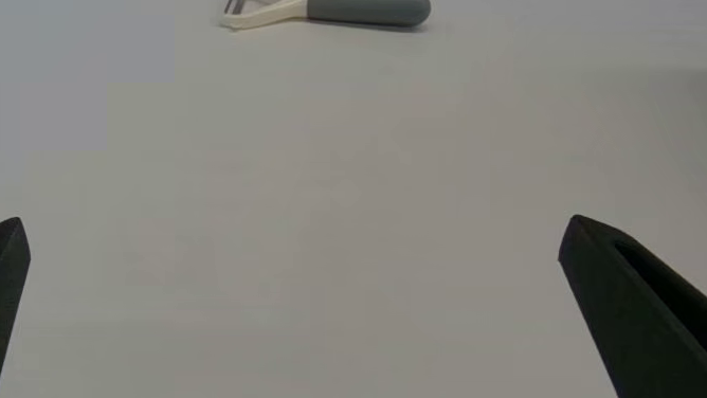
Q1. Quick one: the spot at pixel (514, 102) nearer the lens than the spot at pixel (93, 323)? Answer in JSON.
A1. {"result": false}

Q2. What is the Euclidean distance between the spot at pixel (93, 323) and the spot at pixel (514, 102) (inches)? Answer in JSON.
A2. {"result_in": 11.3}

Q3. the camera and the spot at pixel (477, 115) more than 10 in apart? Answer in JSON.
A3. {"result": true}

